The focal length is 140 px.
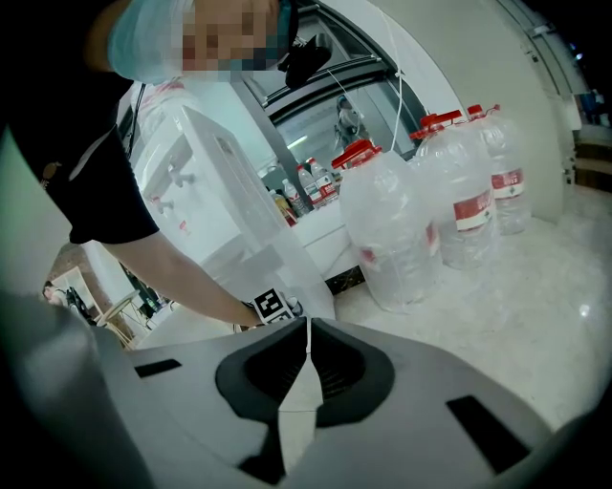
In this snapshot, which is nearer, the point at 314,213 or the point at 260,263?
the point at 260,263

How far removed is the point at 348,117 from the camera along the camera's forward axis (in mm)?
916

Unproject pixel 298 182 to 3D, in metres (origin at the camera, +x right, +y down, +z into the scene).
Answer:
(-0.059, -0.344, 0.789)

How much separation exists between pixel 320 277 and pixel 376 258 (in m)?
0.301

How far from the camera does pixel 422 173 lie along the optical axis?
319mm

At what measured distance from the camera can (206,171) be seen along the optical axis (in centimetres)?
26.4

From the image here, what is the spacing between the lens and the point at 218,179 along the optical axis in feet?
0.882

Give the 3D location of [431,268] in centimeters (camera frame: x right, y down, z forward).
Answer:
(35.6, 7.5, 34.3)

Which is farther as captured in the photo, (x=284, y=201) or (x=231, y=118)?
(x=231, y=118)

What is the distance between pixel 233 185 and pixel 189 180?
132 millimetres

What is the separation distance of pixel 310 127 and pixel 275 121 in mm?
268

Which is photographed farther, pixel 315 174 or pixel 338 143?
pixel 338 143

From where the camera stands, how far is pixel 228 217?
311 mm

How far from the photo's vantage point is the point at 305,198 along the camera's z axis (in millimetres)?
798

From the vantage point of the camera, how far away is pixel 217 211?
1.025 ft

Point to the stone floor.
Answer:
[535, 287]

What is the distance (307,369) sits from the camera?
1.215 feet

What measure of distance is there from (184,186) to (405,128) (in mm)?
1450

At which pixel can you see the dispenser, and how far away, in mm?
[215, 181], 270 mm
